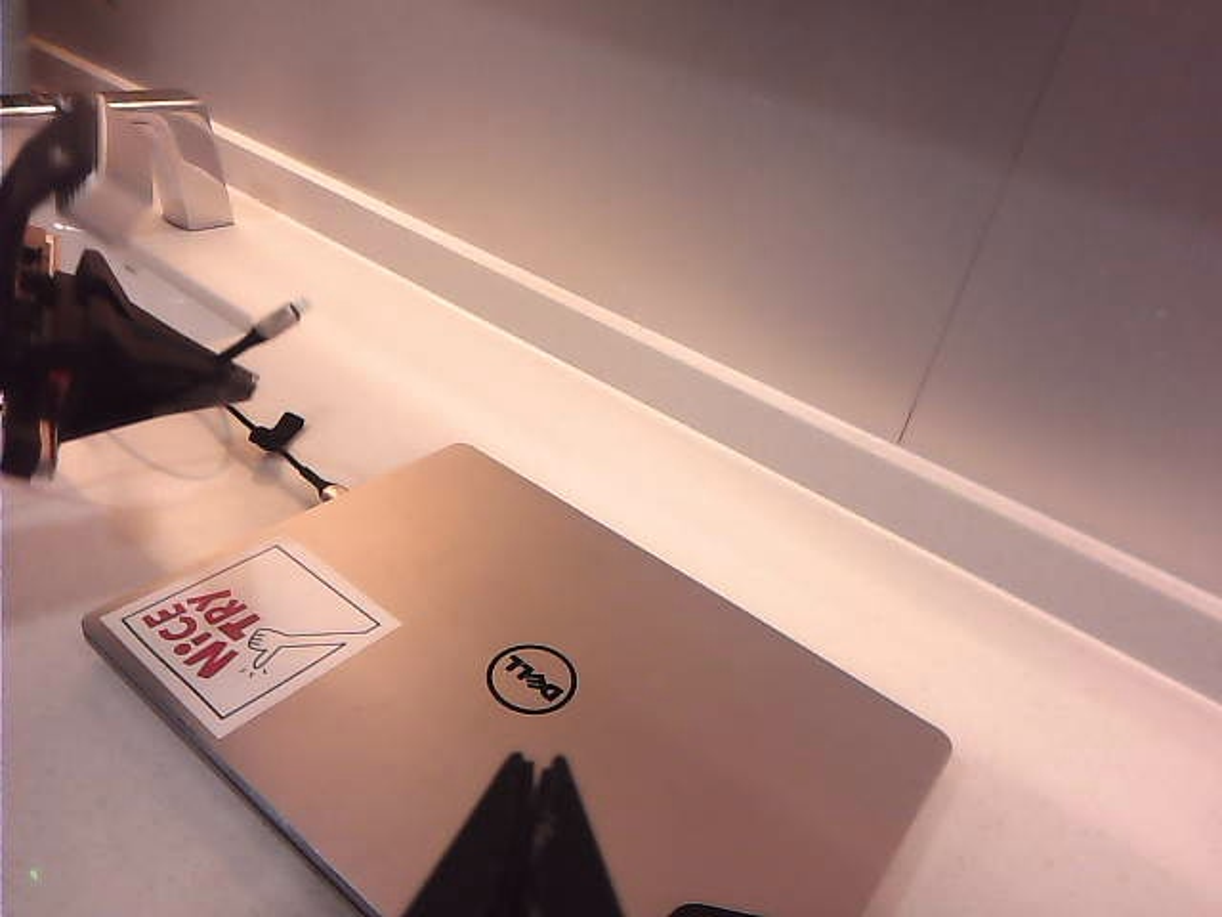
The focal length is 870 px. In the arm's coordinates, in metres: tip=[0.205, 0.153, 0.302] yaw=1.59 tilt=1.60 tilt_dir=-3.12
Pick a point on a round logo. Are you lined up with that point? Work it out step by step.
Round logo: pixel (529, 679)
Where the gripper would land if lowered vertically: below the image
Error right in the image ≈ 0.004 m
Error up in the image ≈ 0.219 m
Image right, in the arm's axes = (cos(yaw), sin(yaw)) = (cos(1.59), sin(1.59)) = (-0.019, 1.000)
Image up, in the arm's axes = (-sin(yaw), cos(yaw)) = (-1.000, -0.019)
Move = error right × image right + error up × image up = 0.004 × (-0.019, 1.000) + 0.219 × (-1.000, -0.019) = (-0.219, 0.000) m
Goal = tip + move = (0.205, 0.153) + (-0.219, 0.000) = (-0.014, 0.153) m
Distance to move = √((-0.219)² + 0.000²) = 0.219 m
Lined up (within 0.02 m)? 0.219 ≥ 0.02, so no
